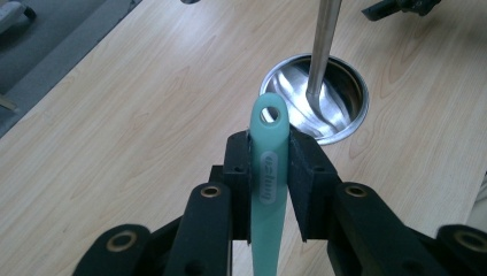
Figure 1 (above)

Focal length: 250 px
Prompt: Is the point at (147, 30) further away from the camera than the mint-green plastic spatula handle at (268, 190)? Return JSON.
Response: {"result": true}

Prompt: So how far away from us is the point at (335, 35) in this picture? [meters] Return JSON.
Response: {"result_m": 0.384}

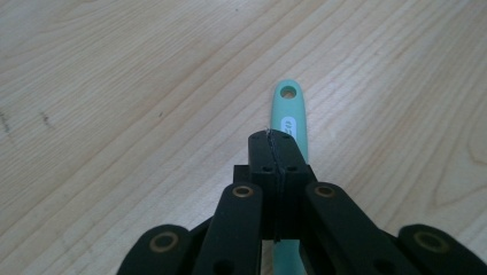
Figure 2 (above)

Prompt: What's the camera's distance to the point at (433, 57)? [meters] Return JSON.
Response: {"result_m": 0.130}

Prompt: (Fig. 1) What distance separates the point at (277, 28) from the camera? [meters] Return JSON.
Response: {"result_m": 0.406}

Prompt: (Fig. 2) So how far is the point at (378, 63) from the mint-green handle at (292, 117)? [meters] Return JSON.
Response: {"result_m": 0.068}

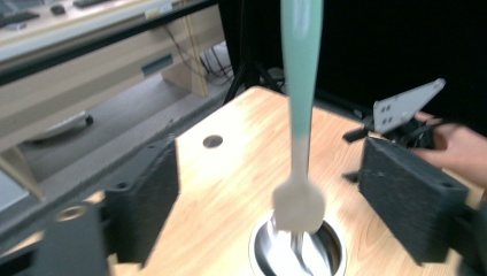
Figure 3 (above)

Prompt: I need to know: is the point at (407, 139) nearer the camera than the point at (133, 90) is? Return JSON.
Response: {"result": true}

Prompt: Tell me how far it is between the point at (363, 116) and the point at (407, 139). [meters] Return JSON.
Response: {"result_m": 1.334}

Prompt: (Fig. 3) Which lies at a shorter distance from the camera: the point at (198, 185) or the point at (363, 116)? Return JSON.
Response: {"result": "point at (198, 185)"}

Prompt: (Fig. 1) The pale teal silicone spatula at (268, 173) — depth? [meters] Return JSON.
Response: {"result_m": 0.111}

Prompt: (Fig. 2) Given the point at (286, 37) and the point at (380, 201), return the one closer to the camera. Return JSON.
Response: {"result": "point at (380, 201)"}

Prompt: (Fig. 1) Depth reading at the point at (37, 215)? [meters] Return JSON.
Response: {"result_m": 0.339}

